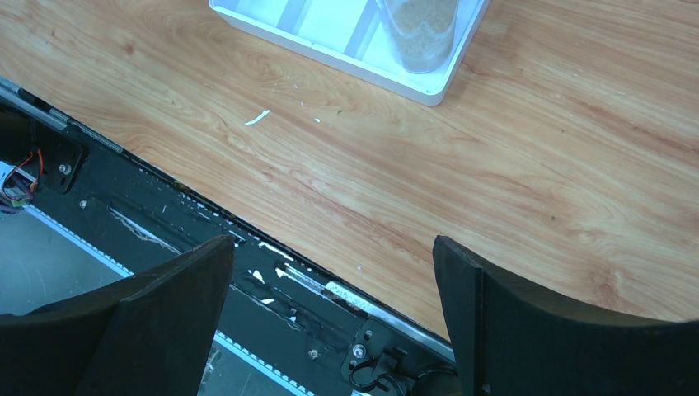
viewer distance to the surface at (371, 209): 0.367 metres
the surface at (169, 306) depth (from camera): 0.095 metres
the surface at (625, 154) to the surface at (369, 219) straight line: 0.240 metres
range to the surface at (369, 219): 0.367 metres
